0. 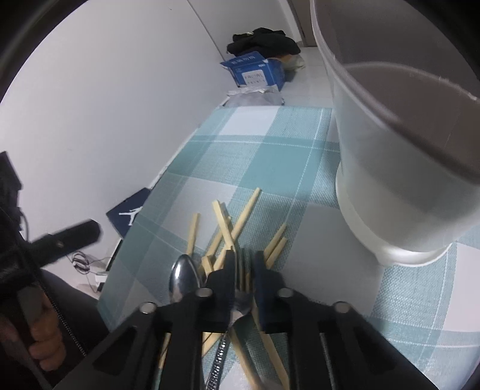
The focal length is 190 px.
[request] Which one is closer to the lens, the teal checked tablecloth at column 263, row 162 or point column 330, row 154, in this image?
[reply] The closer one is point column 330, row 154.
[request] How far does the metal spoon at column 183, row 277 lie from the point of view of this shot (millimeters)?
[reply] 126 mm from the camera.
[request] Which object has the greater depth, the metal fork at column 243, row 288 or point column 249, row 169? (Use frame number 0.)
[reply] Point column 249, row 169 is deeper.
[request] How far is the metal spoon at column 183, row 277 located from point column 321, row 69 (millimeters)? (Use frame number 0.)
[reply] Somewhere around 1630 mm.
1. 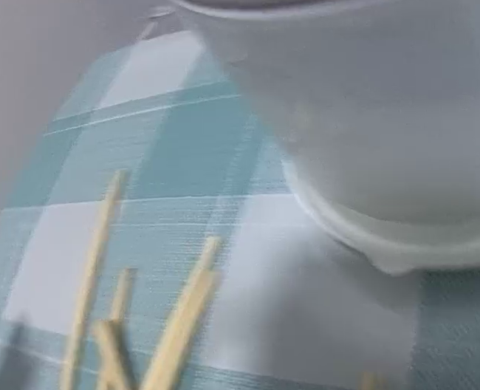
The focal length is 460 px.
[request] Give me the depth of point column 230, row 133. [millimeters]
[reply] Depth: 188 mm.
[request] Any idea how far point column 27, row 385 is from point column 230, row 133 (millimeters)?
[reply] Approximately 135 mm.
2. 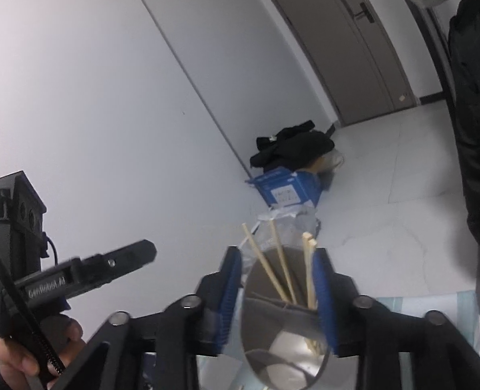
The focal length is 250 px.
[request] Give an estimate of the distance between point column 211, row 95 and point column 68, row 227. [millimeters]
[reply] Close to 1060 mm.
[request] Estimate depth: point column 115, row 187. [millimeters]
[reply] The depth is 982 mm.
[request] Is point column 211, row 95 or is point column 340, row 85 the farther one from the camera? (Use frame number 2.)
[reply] point column 340, row 85
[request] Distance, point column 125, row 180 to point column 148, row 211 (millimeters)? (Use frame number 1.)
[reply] Roughly 30 mm in a straight line.
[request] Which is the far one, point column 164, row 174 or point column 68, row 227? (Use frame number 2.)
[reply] It's point column 164, row 174.
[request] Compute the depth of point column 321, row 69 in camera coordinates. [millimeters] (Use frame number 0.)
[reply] It's 1072 mm away.
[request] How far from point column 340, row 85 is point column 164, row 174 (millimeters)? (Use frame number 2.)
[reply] About 1938 mm.
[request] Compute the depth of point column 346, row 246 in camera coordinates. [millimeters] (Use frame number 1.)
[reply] Its depth is about 126 mm.
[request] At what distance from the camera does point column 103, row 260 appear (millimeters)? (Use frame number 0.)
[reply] Around 734 mm.
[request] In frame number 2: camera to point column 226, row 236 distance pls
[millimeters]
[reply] 1304 mm.
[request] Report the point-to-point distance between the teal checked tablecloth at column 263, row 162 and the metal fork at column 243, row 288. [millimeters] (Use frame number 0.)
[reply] Approximately 117 mm.
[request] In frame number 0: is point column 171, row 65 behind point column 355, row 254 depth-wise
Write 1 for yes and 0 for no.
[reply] 1
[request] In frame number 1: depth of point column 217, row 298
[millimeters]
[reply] 141 mm or so.
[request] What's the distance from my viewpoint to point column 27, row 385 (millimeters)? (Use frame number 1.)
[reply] Close to 168 mm.
